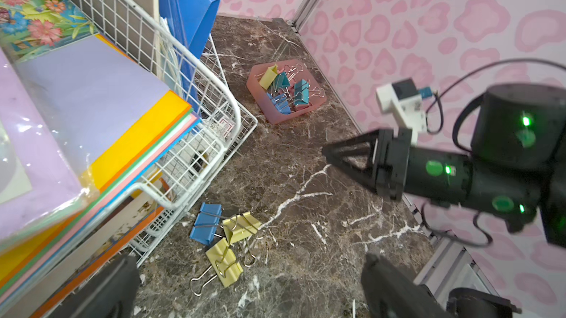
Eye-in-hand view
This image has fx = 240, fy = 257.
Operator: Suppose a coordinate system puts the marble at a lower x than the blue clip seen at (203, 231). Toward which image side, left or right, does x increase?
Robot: left
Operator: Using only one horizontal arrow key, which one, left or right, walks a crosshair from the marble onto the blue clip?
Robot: left
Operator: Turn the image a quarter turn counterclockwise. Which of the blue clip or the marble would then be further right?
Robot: the marble
